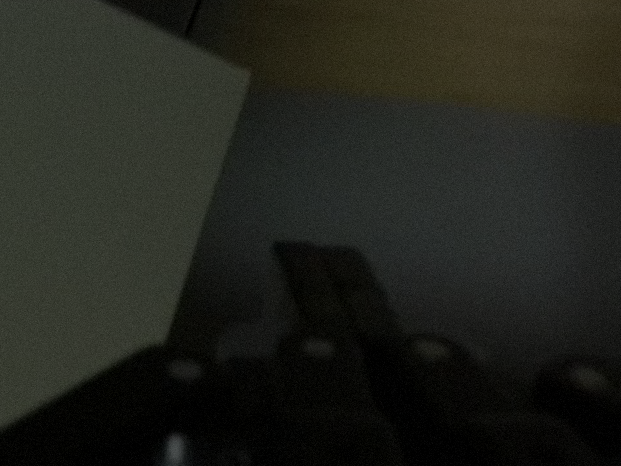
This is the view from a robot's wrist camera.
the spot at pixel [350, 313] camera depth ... 143 mm.
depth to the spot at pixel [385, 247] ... 1198 mm.
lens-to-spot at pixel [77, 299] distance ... 262 mm.
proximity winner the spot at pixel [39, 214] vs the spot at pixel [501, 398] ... The spot at pixel [501, 398].
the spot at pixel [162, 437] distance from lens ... 109 mm.
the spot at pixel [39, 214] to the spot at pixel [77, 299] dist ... 27 mm.
